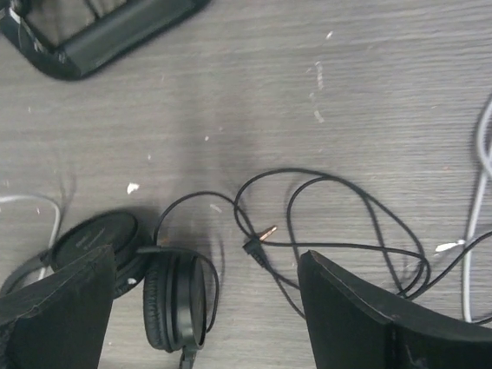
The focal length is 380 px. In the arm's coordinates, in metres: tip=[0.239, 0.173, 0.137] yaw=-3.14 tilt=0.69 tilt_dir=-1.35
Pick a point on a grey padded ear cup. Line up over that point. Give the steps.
Grey padded ear cup: at (154, 278)
Going straight down, the gripper lands at: (238, 203)
Error right in the image ≈ -0.047 m
Error up in the image ≈ -0.040 m
Image right, in the arm's axes = (cos(yaw), sin(yaw)) = (cos(-3.14), sin(-3.14)) = (-1.000, -0.002)
Image up, in the arm's axes = (-sin(yaw), cos(yaw)) = (0.002, -1.000)
Move = error right × image right + error up × image up = -0.047 × (-1.000, -0.002) + (-0.040) × (0.002, -1.000) = (0.047, 0.040) m
Goal = tip + move = (0.239, 0.173) + (0.047, 0.040) = (0.286, 0.213) m
Distance to move = √(0.047² + 0.040²) = 0.062 m
Lined up before the move (within 0.02 m)? 0.062 ≥ 0.02, so no
